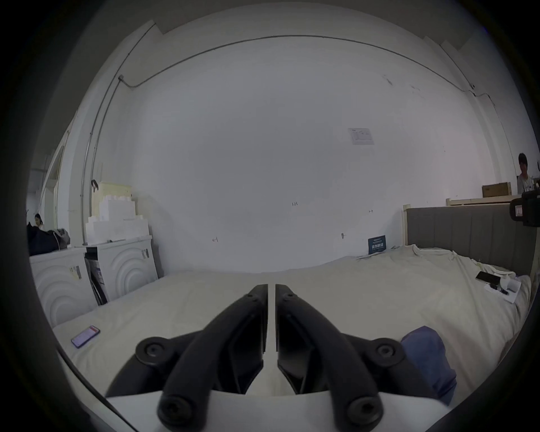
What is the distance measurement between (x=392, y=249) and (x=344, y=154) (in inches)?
33.36

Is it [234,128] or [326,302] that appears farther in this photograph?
[234,128]

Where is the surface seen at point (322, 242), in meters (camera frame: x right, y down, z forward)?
(0.383, 0.196, 1.137)

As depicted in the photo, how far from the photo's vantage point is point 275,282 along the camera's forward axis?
87.8cm

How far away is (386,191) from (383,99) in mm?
1015

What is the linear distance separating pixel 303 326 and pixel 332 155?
1279mm

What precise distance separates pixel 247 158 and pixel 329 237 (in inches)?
34.07

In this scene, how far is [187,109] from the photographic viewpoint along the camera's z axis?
121.9 cm

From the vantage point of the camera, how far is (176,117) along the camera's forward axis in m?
1.228

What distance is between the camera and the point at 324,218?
3.730 feet

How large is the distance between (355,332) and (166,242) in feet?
4.927

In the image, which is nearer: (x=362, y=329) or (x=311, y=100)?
(x=362, y=329)

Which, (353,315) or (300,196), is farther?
(300,196)

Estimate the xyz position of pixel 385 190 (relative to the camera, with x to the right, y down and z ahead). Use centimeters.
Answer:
(95.9, -21.6, 109.6)

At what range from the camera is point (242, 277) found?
3.292ft

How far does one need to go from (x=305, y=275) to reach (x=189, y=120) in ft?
5.373

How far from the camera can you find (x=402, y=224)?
3.533 ft

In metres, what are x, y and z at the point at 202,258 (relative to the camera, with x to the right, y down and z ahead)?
(-0.563, 0.349, 1.206)

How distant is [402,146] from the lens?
1069 millimetres

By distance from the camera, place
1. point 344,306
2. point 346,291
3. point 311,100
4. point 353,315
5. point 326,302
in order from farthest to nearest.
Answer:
point 311,100, point 346,291, point 326,302, point 344,306, point 353,315

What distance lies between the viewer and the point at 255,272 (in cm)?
116.7

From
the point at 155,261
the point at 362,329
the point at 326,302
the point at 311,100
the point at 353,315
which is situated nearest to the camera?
the point at 362,329

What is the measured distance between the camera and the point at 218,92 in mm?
1192
